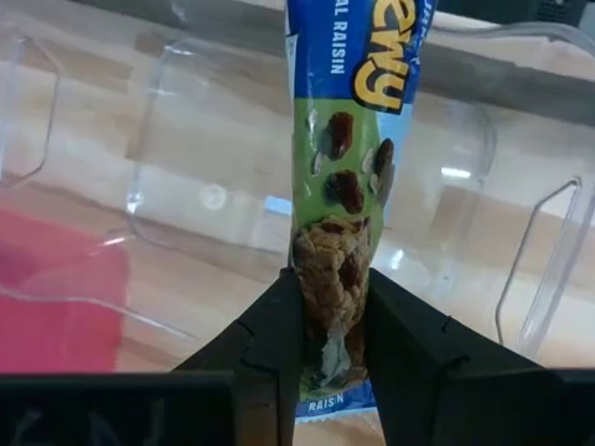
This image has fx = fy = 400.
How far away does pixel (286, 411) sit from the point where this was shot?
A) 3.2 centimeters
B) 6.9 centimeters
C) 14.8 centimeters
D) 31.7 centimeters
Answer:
B
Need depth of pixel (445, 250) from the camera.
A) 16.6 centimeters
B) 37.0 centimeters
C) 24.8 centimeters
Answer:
C
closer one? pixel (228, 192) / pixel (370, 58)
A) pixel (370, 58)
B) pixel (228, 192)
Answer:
A
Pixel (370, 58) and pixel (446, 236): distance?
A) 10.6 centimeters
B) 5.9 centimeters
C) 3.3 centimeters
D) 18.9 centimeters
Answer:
D
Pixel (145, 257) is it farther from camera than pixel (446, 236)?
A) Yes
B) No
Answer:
A
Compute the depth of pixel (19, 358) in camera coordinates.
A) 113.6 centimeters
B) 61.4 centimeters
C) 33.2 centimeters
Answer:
C
